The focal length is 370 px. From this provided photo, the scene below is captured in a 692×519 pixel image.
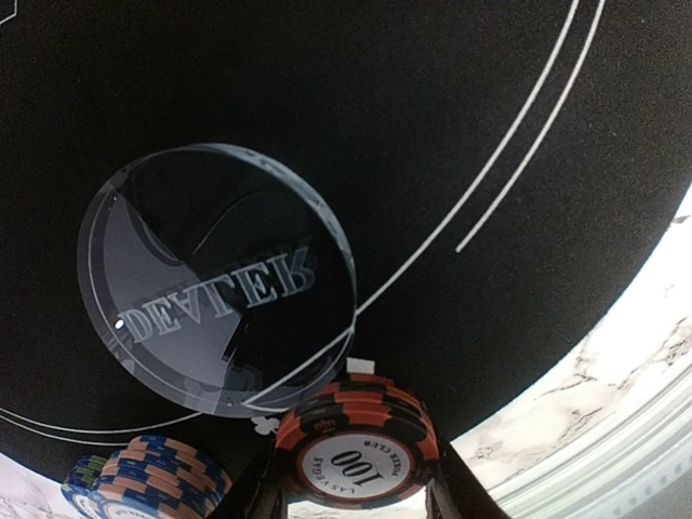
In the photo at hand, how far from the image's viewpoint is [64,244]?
70 millimetres

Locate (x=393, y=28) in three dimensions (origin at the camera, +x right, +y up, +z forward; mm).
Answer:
(7, 41, 54)

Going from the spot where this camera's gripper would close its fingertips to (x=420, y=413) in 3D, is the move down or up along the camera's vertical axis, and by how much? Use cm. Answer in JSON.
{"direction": "up", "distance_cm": 1.9}

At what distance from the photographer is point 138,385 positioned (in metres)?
0.09

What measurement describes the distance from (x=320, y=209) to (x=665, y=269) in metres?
0.09

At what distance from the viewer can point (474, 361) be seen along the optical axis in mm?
82

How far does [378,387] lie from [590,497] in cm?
14.6

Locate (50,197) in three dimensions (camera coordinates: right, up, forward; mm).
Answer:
(-72, 16, 65)

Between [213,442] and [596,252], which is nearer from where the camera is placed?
[596,252]

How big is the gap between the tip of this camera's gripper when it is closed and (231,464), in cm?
4.1

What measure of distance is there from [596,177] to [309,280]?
62mm

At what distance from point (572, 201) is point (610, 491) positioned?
0.16 metres

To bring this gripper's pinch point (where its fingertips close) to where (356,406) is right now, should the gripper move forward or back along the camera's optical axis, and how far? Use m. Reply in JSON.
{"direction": "back", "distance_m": 0.020}

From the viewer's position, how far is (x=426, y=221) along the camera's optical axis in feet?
0.22

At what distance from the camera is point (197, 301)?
67 millimetres

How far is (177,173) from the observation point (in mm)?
58

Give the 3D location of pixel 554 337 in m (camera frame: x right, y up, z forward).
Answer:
(0.050, -0.018, 0.080)

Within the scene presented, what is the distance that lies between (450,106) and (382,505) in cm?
9.6

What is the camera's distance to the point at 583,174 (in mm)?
63

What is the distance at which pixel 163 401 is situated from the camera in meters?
0.09

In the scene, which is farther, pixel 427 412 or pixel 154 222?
pixel 427 412

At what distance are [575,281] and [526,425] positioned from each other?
0.05 m

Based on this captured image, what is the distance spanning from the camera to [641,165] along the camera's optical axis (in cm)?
6.2

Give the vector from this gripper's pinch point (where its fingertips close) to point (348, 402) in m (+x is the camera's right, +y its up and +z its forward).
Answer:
(-0.002, 0.024, -0.019)
